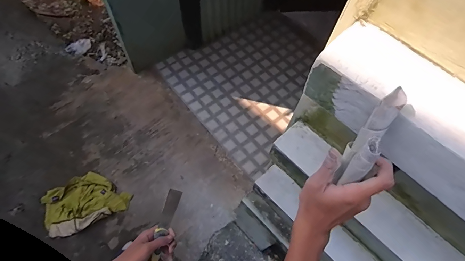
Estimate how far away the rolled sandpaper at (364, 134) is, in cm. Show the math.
Endpoints: (397, 87), (343, 184)
Physical size ≈ 13.2 cm
Apparent size = √((397 − 343)² + (184 − 87)²) = 111 px
Focal length ≈ 270 px
Distance from the camera = focal length × physical size ÷ apparent size = 270 × 13.2 ÷ 111 = 32.1 cm
